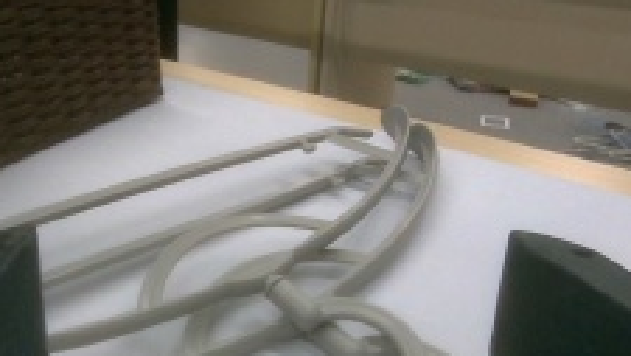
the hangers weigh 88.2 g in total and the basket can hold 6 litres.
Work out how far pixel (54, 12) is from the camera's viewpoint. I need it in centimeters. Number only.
42.8

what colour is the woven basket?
the woven basket is dark brown.

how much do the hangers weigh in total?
the hangers weigh 88.2 g in total.

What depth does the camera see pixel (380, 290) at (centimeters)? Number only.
32.7

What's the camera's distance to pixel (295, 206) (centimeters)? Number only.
39.8

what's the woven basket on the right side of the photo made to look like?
the woven basket is actually at the upper left of the photo, not the right, and it has a wicker-style weave.

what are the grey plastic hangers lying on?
they're lying on a white tabletop with a wooden edge.

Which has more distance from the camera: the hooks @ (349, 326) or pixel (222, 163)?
pixel (222, 163)

